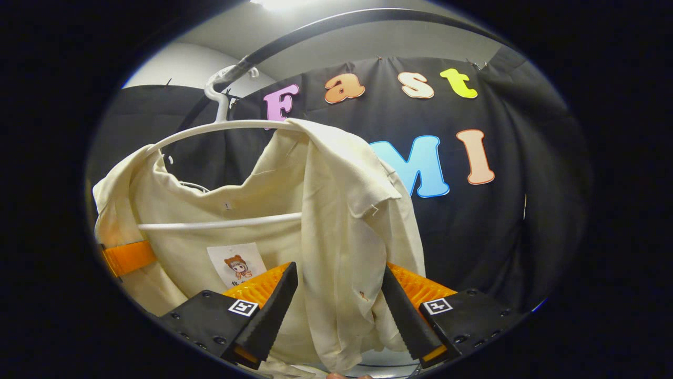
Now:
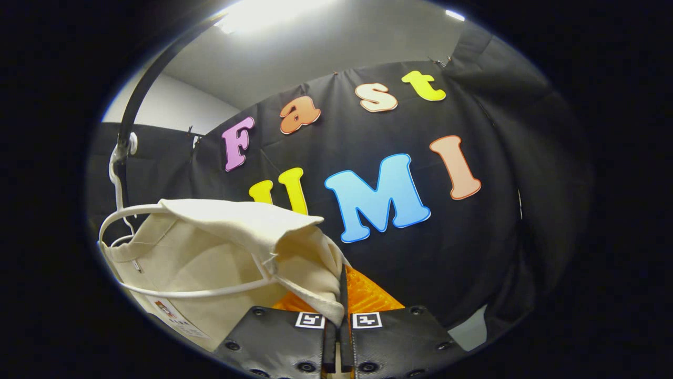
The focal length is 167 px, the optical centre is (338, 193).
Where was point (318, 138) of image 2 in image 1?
[361, 111]
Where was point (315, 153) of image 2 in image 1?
[357, 123]
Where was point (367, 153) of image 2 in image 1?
[403, 131]
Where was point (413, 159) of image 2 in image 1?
[441, 142]
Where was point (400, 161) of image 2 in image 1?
[431, 142]
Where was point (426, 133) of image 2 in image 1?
[455, 123]
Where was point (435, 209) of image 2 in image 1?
[453, 188]
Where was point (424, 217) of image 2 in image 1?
[443, 192]
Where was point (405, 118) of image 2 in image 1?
[439, 107]
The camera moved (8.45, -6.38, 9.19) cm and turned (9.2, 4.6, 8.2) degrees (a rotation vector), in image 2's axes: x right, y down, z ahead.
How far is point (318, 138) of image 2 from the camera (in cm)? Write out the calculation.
Same point in image 1: (361, 111)
Lens distortion: too large to triangulate
Estimated depth ~ 70.2 cm
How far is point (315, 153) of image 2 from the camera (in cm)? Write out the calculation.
Same point in image 1: (357, 123)
Lens distortion: too large to triangulate
Estimated depth ~ 69.5 cm
